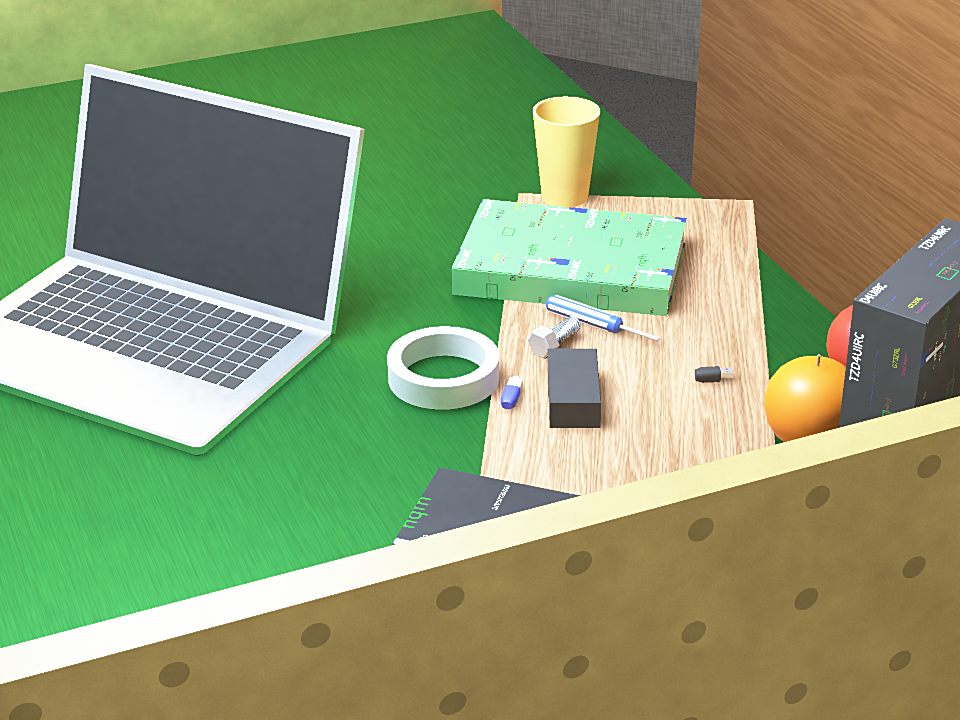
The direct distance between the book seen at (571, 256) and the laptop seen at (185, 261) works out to 0.37m.
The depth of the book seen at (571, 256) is 1.80m.
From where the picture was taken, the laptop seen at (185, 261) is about 1.79m away.
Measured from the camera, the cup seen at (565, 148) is 1.90m away.
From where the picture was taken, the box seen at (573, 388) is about 1.61m away.
